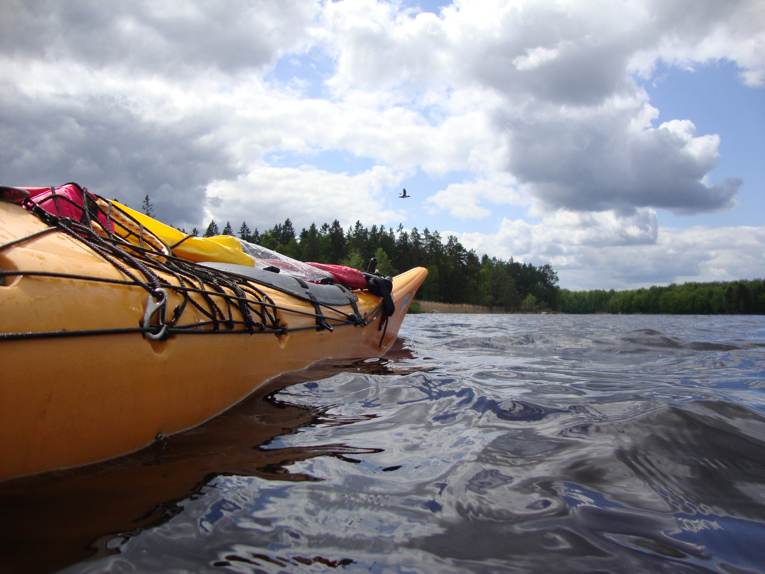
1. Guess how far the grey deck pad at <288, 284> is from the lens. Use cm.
83.6 cm.
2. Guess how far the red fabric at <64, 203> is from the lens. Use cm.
63.3 cm.
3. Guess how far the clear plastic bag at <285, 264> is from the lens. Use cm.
103.9 cm.
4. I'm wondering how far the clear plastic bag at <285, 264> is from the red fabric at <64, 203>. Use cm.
46.1 cm.
